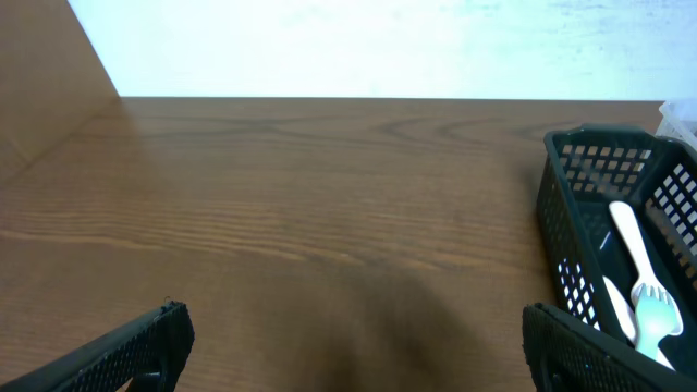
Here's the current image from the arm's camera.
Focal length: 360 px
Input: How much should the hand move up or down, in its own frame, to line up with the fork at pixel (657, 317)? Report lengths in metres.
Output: Down 0.135 metres
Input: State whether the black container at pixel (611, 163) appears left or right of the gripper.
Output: Right
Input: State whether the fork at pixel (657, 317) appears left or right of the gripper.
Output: Right
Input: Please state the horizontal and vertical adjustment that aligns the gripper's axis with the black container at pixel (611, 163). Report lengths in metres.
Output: Right 0.275 metres; down 0.060 metres
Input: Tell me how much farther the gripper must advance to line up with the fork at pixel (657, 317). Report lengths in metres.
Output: 0.136 metres
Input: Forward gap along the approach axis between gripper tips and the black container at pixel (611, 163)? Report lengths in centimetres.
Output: 27.8 centimetres
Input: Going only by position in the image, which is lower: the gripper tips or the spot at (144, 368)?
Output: The spot at (144, 368)
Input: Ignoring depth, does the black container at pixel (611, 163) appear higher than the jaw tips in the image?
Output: Yes
